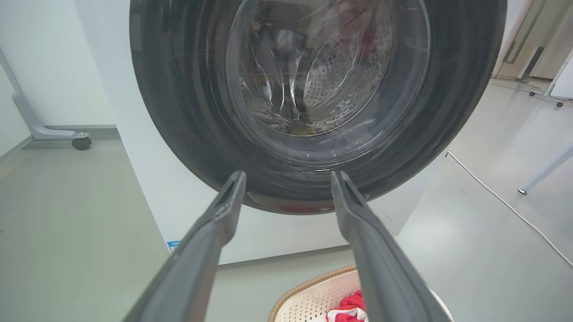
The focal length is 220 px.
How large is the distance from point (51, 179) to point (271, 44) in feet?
3.354

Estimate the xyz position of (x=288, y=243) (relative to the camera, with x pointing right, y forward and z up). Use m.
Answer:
(-0.001, 0.545, -0.180)

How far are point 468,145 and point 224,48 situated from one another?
163.9 cm

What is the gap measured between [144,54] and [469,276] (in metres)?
0.924

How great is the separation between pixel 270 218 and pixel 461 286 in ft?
1.965

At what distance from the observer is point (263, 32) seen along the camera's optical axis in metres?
0.275

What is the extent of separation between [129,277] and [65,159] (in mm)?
728

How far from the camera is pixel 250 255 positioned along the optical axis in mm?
546

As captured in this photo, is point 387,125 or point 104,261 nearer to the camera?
point 387,125

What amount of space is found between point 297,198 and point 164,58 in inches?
11.03

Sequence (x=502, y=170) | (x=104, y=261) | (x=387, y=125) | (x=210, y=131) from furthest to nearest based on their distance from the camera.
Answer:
1. (x=502, y=170)
2. (x=104, y=261)
3. (x=387, y=125)
4. (x=210, y=131)

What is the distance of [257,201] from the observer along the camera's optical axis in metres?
0.375

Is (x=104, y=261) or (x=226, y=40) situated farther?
(x=104, y=261)

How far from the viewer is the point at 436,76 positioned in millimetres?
333

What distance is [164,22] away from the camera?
21.5cm

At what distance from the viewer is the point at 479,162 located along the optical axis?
1.195 m

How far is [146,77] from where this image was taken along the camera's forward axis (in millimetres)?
244

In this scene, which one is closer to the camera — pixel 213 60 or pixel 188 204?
pixel 213 60

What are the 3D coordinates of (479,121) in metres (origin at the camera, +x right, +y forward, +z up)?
(1.548, 1.725, 0.407)

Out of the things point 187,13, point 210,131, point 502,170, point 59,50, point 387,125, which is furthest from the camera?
point 502,170

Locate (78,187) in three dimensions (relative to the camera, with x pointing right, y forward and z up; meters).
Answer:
(-0.768, 0.749, -0.058)

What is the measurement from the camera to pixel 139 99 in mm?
279

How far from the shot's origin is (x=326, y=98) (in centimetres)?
37.1
